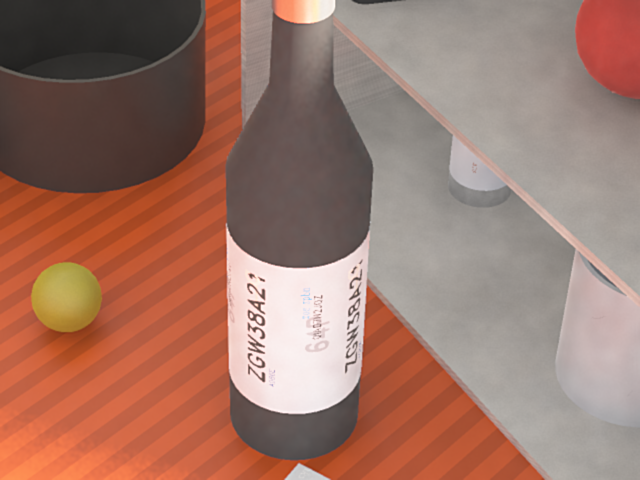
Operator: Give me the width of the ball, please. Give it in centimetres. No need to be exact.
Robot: about 4 cm
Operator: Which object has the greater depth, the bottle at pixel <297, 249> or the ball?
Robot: the ball
